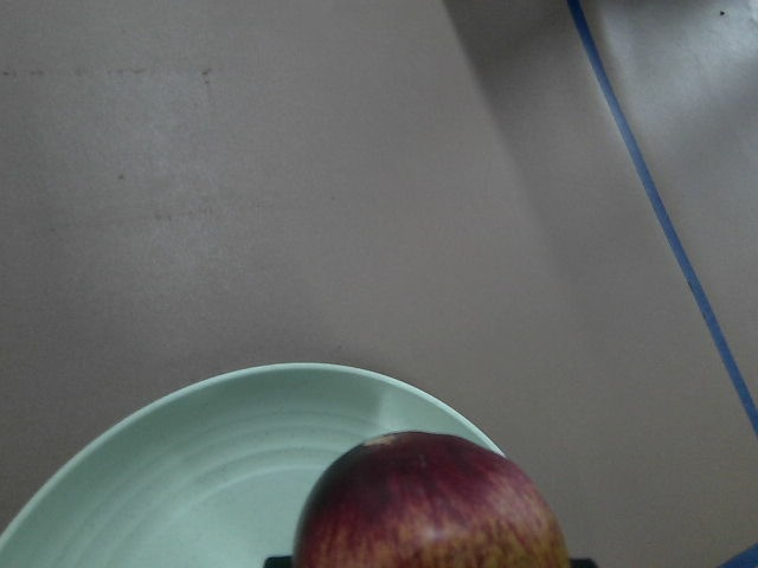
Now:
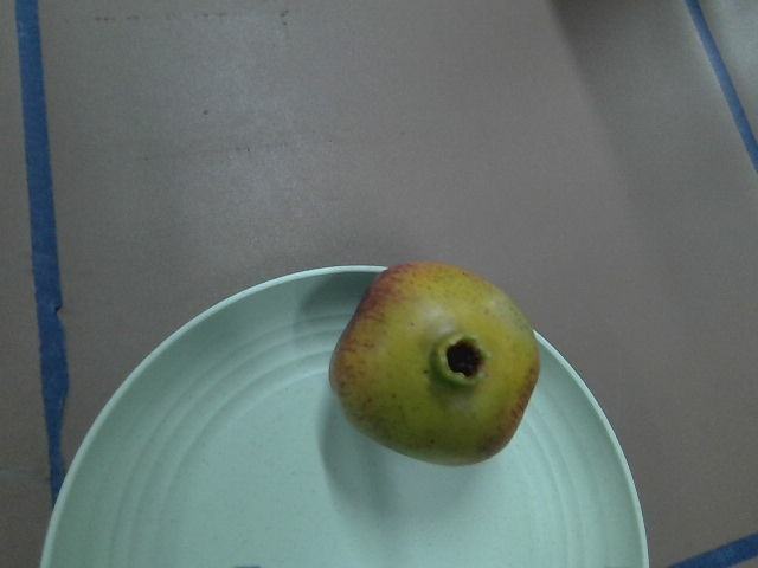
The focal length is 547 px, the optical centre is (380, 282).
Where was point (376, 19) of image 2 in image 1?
[303, 80]
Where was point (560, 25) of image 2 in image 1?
[482, 90]
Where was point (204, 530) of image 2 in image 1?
out of view
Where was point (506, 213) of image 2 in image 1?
[438, 278]
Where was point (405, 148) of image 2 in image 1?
[336, 213]
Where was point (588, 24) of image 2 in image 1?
[507, 89]
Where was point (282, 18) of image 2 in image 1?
[205, 77]
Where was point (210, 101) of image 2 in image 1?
[126, 164]
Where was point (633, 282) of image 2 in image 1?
[559, 342]
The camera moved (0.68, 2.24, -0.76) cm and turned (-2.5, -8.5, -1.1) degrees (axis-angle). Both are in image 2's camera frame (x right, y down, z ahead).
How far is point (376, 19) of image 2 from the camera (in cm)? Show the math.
Match in image 1: (303, 80)
Lens distortion: small
Without the rotation = (303, 80) rotated by (2.5, 8.5, 1.1) degrees = (388, 54)
Disparity in y = 54 - 19 = 35 px
Pixels from centre = 54 - 282 = -228 px
Depth = (focal length * move down - pixels from centre * move ahead) / disparity = (547 * 2.24 - (-228) * (-0.76)) / 35 = (1225.28 - 173.28) / 35 = 1052 / 35 = 30.1 cm
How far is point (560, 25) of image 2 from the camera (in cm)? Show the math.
Match in image 1: (482, 90)
Lens distortion: small
Without the rotation = (482, 90) rotated by (2.5, 8.5, 1.1) degrees = (576, 57)
Disparity in y = 57 - 25 = 32 px
Pixels from centre = 57 - 282 = -225 px
Depth = (focal length * move down - pixels from centre * move ahead) / disparity = (547 * 2.24 - (-225) * (-0.76)) / 32 = (1225.28 - 171) / 32 = 1054.28 / 32 = 32.9 cm
